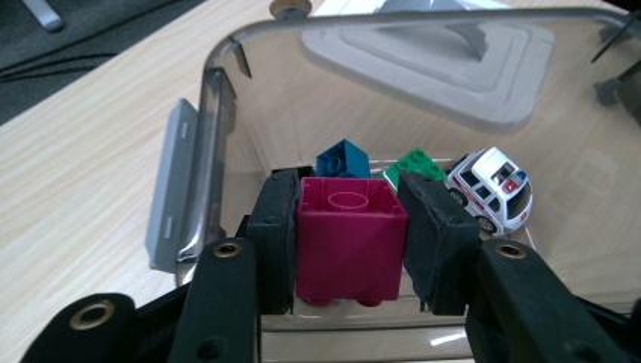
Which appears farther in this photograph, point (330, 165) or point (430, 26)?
point (330, 165)

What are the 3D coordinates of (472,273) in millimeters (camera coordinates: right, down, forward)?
(34, 21, 74)

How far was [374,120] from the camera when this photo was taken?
12.05 inches

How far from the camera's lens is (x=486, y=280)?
6.6cm

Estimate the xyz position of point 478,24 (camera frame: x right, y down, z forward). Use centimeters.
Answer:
(8.6, -8.6, 17.8)

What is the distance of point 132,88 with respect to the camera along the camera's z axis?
32.6cm

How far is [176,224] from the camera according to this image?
5.86 inches

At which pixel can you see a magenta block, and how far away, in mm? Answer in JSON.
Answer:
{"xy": [348, 242], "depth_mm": 90}

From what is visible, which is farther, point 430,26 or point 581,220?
point 581,220

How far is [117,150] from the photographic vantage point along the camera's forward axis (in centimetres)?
29.3

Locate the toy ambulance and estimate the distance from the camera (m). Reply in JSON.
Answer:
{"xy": [490, 186], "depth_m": 0.228}

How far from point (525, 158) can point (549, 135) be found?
0.098 ft

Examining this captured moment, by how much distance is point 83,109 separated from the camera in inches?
12.41

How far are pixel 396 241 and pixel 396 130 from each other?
224 mm

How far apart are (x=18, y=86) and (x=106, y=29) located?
37.4 cm

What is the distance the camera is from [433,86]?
30.0 centimetres

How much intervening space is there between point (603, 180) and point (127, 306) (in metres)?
0.309

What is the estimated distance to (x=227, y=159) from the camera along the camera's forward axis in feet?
0.525

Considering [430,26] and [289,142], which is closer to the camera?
[430,26]
